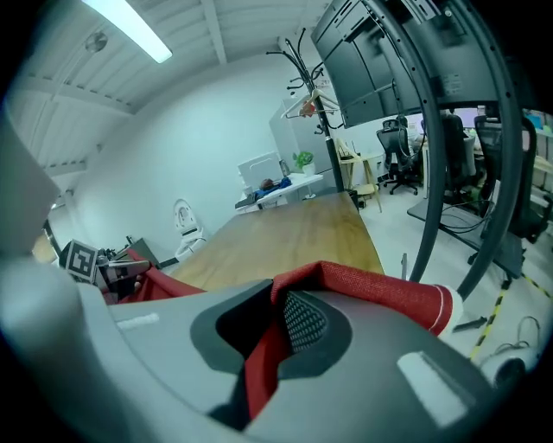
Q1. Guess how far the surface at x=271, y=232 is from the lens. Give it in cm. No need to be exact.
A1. around 40 cm

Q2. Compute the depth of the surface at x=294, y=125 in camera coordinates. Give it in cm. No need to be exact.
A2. around 109 cm

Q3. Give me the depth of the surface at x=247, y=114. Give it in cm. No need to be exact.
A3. around 143 cm

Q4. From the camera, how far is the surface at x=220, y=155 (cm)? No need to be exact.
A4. around 156 cm

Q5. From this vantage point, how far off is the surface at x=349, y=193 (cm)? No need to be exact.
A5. around 105 cm

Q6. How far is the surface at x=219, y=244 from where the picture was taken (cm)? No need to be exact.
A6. around 45 cm

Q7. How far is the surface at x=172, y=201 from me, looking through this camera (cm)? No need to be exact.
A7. around 161 cm

